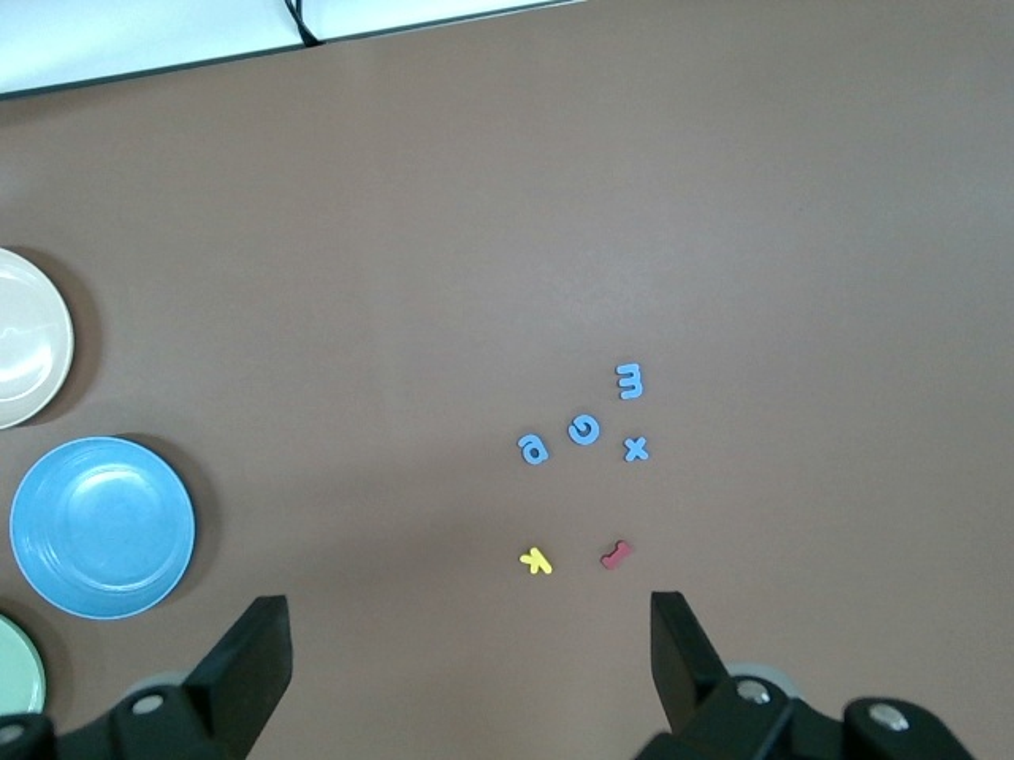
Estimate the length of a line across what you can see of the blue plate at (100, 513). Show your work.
Real size: about 19.6 cm
Edge pixels: (102, 437), (102, 618)
Size in the image = 618 - 437 = 181 px
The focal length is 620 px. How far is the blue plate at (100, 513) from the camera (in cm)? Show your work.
Distance = focal length * real size / size in the image = 620 * 19.6 / 181 = 67.1 cm
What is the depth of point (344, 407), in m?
0.67
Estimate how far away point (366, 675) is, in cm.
68.1
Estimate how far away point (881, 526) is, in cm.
66.6
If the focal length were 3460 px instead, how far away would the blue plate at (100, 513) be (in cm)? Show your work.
Distance = focal length * real size / size in the image = 3460 * 19.6 / 181 = 374.7 cm
